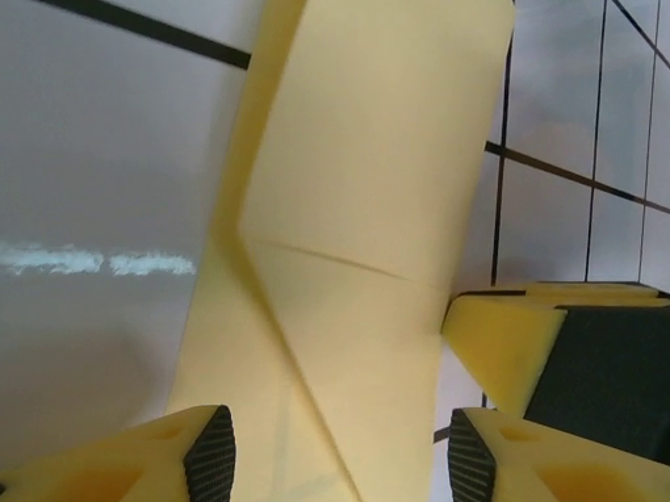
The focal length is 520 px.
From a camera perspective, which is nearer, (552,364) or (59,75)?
(59,75)

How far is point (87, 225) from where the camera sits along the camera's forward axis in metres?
0.089

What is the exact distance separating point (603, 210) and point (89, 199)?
0.267 m

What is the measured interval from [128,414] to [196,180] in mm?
46

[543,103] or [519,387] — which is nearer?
[519,387]

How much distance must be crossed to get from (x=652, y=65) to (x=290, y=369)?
334mm

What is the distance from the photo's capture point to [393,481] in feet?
0.517

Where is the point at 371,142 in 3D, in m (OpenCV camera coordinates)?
(0.010, -0.029, 0.140)

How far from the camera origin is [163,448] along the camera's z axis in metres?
0.072

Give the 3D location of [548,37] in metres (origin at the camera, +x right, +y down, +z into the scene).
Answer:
(0.090, -0.090, 0.215)

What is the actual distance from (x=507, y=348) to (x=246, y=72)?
0.328ft

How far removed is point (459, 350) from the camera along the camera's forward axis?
16.1cm

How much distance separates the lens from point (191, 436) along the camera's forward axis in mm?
76

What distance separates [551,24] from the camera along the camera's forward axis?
0.217m

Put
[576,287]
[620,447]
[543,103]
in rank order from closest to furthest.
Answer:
[620,447]
[576,287]
[543,103]

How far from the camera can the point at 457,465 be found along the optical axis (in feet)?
0.279

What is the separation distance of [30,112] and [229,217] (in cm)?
4.1

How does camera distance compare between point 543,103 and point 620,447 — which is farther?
point 543,103

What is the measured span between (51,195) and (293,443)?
0.260 ft

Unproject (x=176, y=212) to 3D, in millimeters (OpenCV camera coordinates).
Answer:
(-31, -8, 101)

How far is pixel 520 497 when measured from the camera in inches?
2.39

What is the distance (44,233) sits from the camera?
84 millimetres

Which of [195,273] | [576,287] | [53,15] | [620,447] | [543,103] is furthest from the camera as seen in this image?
[543,103]
